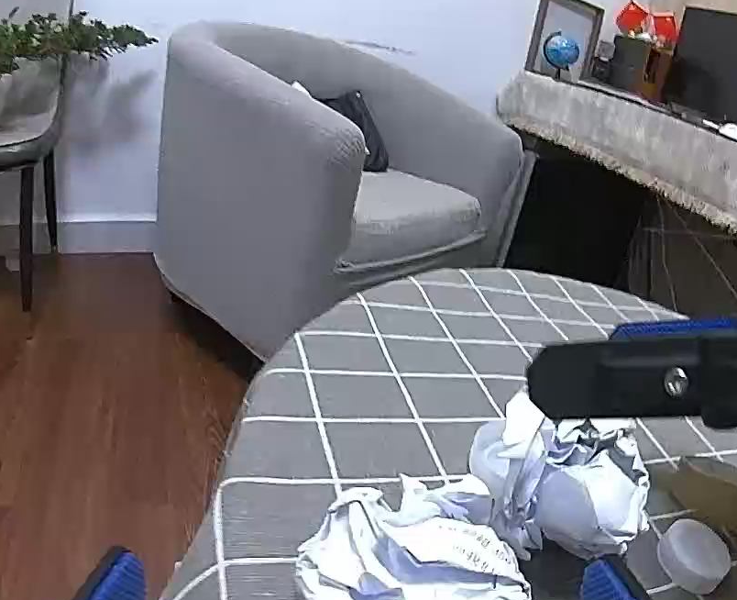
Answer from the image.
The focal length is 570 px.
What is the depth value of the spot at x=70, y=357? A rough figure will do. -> 106 cm
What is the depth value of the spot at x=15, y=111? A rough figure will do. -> 113 cm
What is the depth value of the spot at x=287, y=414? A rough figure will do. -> 21 cm
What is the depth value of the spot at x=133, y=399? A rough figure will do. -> 99 cm
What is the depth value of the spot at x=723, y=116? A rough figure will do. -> 136 cm
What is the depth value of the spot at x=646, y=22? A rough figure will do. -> 159 cm
